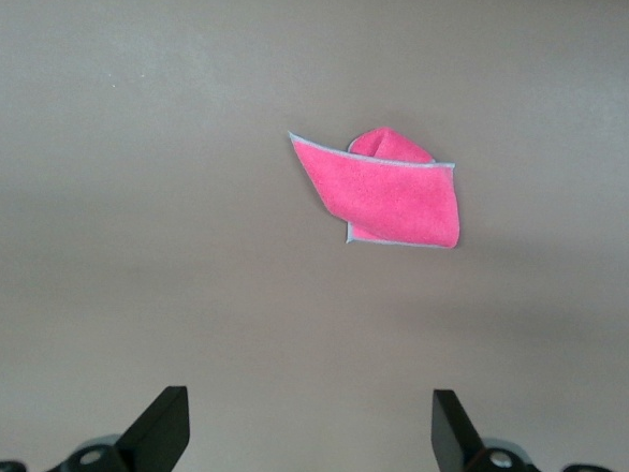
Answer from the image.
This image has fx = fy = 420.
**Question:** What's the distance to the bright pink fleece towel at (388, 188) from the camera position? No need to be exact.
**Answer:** roughly 49 centimeters

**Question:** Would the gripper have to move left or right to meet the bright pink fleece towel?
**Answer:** right

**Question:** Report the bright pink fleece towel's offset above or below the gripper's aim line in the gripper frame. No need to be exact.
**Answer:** up 9 centimeters

